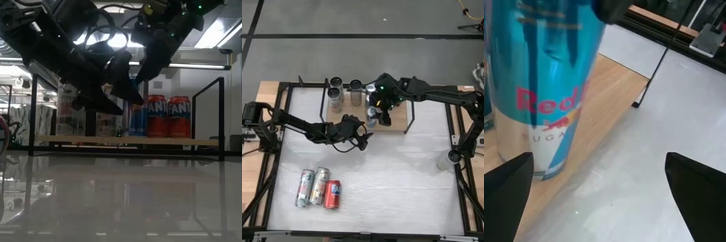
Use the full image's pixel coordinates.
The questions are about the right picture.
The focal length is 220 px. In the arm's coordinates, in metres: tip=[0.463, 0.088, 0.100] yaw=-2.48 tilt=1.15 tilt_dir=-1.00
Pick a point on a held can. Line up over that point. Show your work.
Held can: pixel (539, 104)
Spot straight below the gripper: (567, 230)
Offset right in the picture ≈ -0.033 m
Offset up in the picture ≈ 0.015 m
Picture right, in the arm's axes = (cos(yaw), sin(yaw)) = (cos(-2.48), sin(-2.48)) = (-0.789, -0.614)
Picture up, in the arm's axes = (-sin(yaw), cos(yaw)) = (0.614, -0.789)
Move = offset right × picture right + offset up × picture up = -0.033 × (-0.789, -0.614) + 0.015 × (0.614, -0.789) = (0.035, 0.008) m
New position = tip + move = (0.463, 0.088) + (0.035, 0.008) = (0.498, 0.096) m
Distance to move = √(0.035² + 0.008²) = 0.036 m
Lined up already (within 0.02 m)? 0.036 ≥ 0.02, so no
